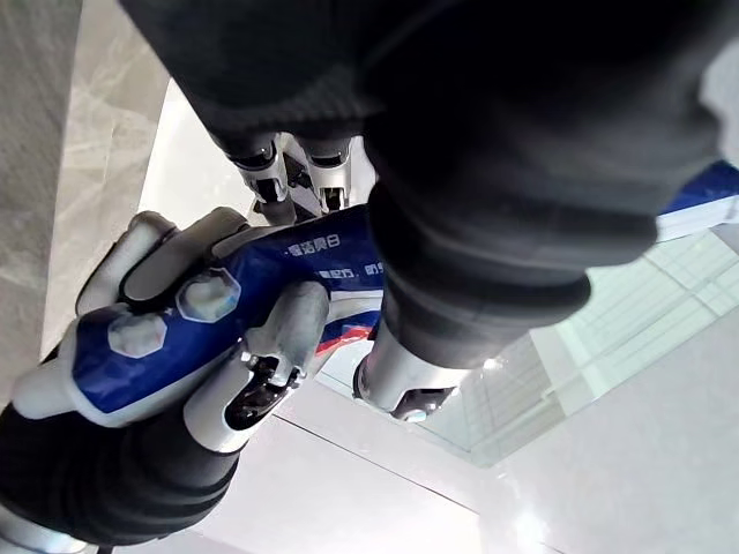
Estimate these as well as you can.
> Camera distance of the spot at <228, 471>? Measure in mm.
122
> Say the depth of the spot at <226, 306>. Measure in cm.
11.7
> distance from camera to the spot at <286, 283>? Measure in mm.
119
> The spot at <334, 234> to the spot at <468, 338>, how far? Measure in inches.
2.4
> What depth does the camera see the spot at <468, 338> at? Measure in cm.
7.6
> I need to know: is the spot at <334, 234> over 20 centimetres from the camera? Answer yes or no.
no
